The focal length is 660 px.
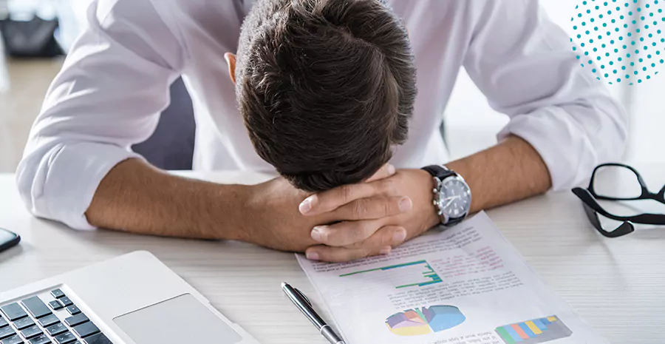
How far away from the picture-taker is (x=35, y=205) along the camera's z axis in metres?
0.97

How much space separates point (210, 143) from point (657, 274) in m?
0.90

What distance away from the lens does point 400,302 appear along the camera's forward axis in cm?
75

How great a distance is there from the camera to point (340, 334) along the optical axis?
2.29 ft

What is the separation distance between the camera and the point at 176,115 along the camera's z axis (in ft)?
4.99

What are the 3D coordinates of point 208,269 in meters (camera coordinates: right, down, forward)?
(-0.16, 0.13, 0.85)

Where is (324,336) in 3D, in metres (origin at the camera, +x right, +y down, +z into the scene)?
(-0.01, 0.18, 0.70)

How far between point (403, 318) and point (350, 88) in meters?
0.26

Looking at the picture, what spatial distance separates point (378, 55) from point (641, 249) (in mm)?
456

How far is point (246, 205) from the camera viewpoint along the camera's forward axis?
3.03 ft

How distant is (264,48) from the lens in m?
0.72

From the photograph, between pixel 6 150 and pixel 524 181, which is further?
pixel 6 150

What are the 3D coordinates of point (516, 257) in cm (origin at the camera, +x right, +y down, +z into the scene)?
(24, 11, 85)

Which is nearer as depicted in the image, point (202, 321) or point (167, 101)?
point (202, 321)

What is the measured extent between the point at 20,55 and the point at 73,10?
0.43 metres

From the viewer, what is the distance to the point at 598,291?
2.55 feet

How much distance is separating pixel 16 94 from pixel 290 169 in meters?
3.14

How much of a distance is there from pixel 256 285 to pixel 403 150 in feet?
1.84

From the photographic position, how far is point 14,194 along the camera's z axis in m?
1.07

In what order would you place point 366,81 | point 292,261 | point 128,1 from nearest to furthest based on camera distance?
point 366,81 → point 292,261 → point 128,1

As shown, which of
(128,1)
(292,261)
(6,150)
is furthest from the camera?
(6,150)

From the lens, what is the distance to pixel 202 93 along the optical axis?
4.01 ft

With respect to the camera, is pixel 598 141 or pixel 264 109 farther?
pixel 598 141
